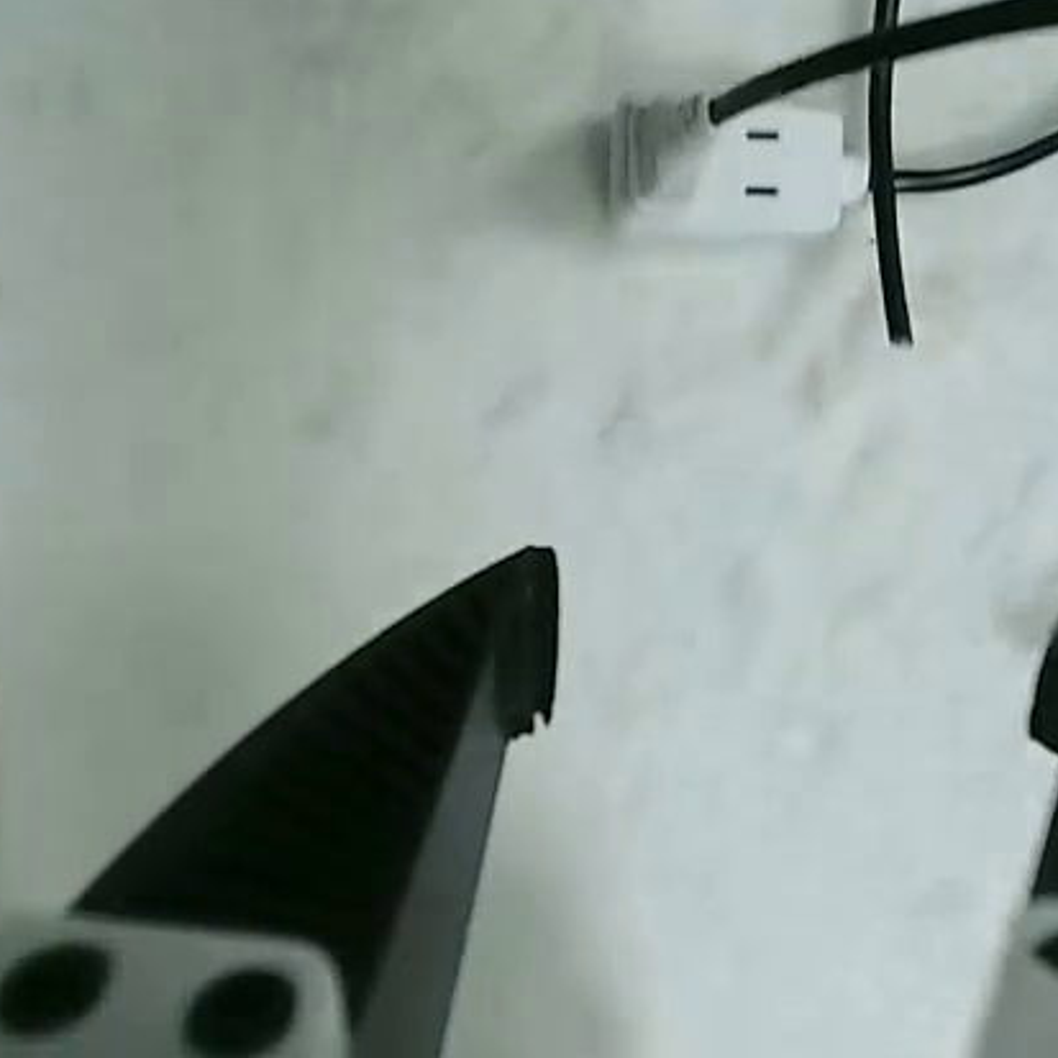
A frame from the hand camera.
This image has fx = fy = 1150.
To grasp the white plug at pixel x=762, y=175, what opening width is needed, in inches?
roughly 1.0 in
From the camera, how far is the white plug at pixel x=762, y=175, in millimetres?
roughly 238 mm
